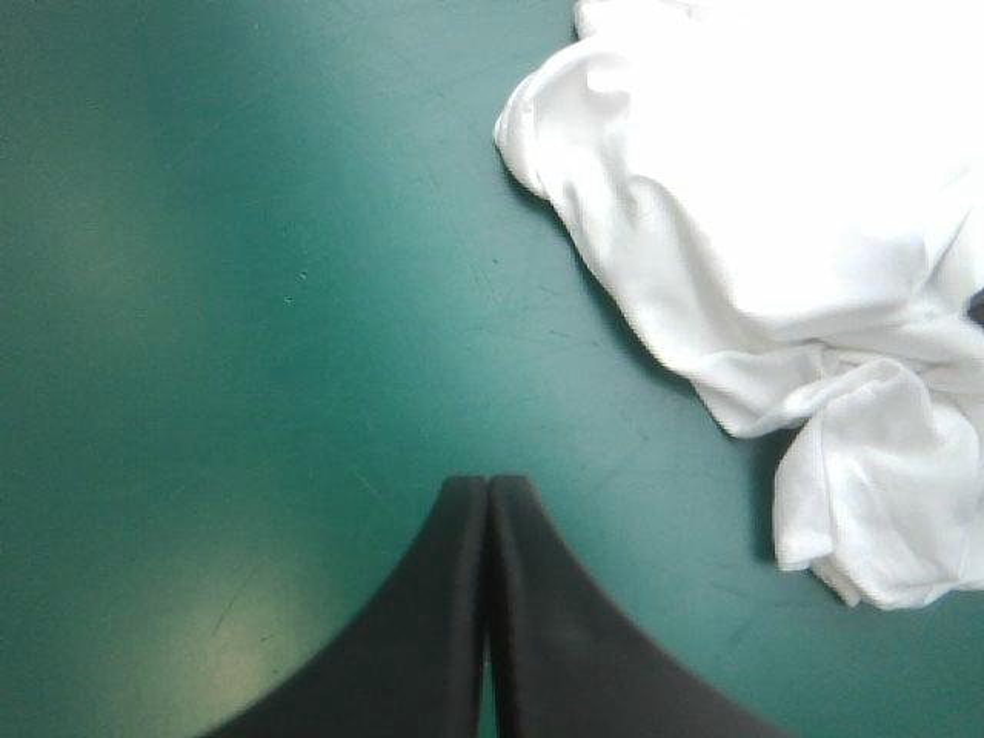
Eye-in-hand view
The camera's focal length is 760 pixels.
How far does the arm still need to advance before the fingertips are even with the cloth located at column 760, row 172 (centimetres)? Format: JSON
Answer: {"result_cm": 21.9}
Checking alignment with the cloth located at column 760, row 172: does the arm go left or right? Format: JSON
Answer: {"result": "right"}
